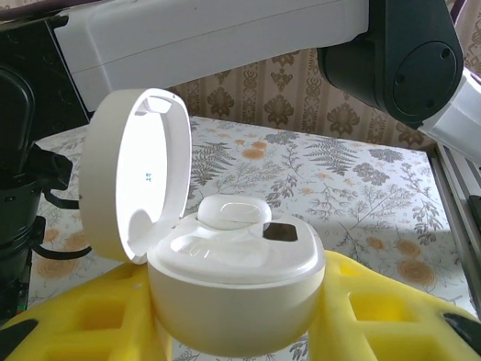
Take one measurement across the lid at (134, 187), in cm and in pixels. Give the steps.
Physical size ≈ 3.6 cm
Edge pixels: (134, 89), (134, 262)
Size in pixels = 262 - 89 = 173 px
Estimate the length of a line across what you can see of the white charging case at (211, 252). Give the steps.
Physical size ≈ 5.6 cm
Edge pixels: (88, 130), (297, 336)
Size in pixels = √((297 - 88)² + (336 - 130)²) = 293 px
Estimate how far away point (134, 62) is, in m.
0.200
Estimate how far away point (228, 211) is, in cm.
9.3
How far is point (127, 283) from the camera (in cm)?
7.2
